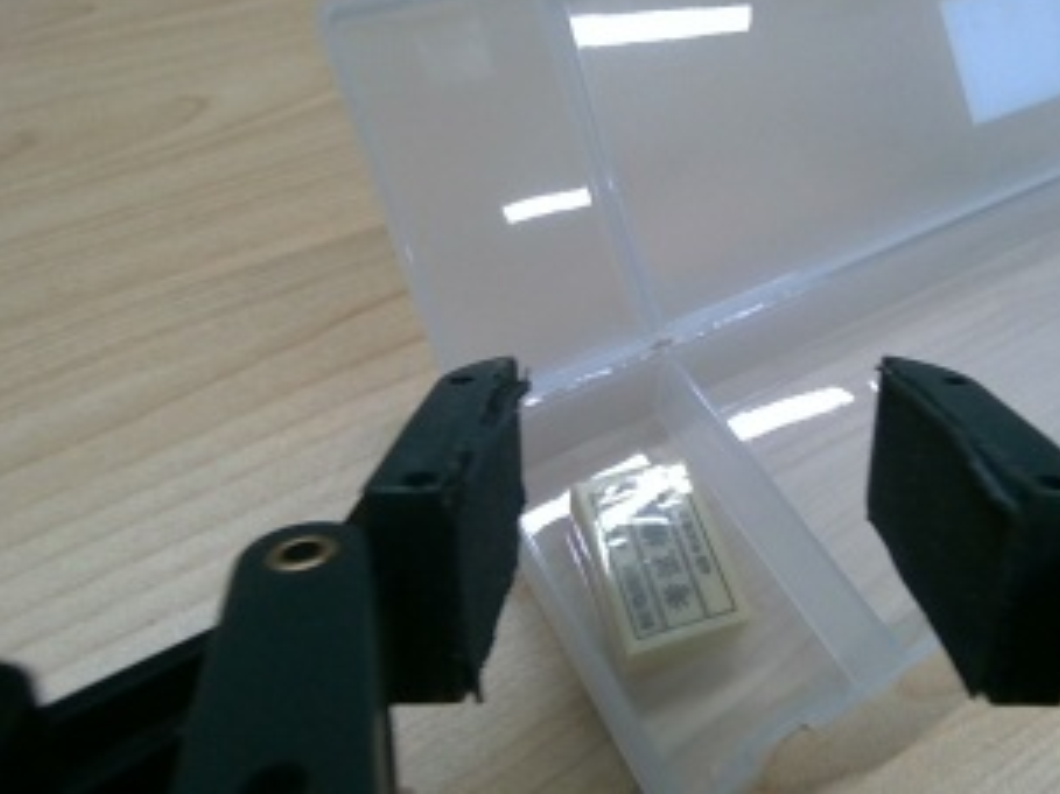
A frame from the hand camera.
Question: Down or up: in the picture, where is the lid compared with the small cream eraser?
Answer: up

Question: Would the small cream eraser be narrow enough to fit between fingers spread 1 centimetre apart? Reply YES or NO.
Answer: NO

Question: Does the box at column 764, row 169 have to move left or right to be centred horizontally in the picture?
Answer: left

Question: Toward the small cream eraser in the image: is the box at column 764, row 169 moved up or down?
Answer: down

